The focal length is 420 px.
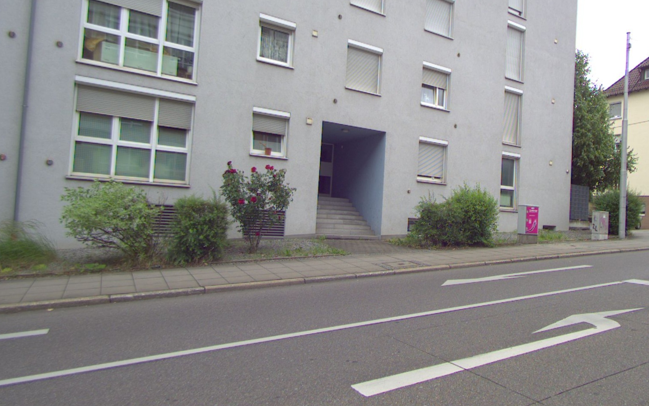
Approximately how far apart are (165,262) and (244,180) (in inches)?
107

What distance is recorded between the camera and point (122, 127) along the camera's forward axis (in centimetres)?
1152

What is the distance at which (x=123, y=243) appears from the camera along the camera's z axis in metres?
9.08

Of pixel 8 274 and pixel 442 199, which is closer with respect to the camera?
pixel 8 274

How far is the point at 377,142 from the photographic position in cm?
1511

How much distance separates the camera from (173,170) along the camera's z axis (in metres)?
12.1

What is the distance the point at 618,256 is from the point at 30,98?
15581mm

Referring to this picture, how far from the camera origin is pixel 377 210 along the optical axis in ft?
48.8

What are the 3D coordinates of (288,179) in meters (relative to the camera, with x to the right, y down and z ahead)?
(-1.10, -0.70, 13.27)

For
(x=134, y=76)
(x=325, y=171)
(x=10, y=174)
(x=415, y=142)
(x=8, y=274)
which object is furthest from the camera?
(x=325, y=171)

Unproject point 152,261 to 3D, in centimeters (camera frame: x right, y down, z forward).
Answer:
(-357, 117, 926)

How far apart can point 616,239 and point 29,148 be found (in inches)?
720

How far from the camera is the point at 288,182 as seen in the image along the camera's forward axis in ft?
43.5

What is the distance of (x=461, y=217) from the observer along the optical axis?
13011 mm

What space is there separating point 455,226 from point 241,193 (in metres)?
6.46

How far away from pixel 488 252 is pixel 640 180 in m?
31.4

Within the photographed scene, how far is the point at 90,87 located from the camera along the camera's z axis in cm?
1114

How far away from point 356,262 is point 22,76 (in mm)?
8672

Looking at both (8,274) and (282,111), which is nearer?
(8,274)

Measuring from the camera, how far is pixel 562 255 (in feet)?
38.0

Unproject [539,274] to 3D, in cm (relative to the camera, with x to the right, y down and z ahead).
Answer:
(442, 142, 840)

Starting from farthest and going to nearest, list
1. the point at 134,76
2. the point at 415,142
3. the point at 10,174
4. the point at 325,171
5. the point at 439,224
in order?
the point at 325,171
the point at 415,142
the point at 439,224
the point at 134,76
the point at 10,174

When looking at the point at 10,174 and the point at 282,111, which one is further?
the point at 282,111
